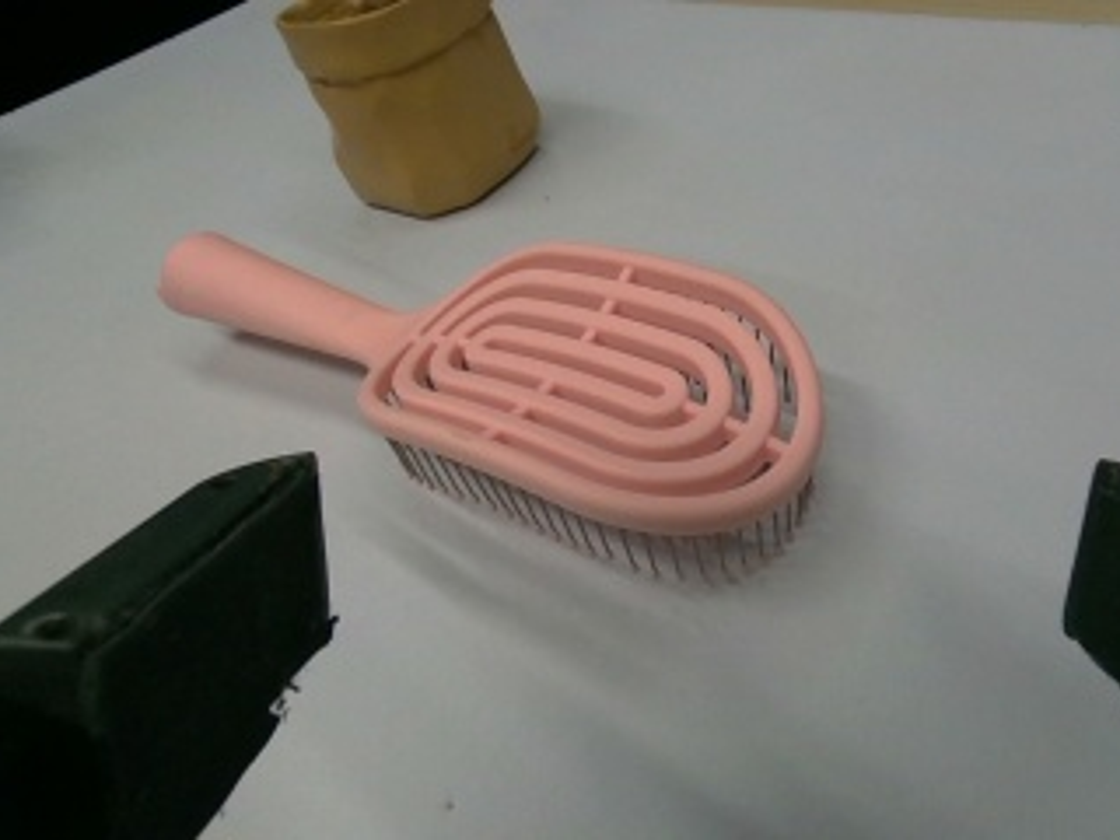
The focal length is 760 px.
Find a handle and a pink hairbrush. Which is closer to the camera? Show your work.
Handle: pixel (229, 288), depth ≈ 23.8 cm
Pink hairbrush: pixel (589, 397), depth ≈ 16.9 cm
Compare the depths: 16.9 < 23.8
Closer to the camera: pink hairbrush
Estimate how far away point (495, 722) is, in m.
0.16
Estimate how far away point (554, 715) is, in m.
0.16
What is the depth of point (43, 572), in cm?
21.3
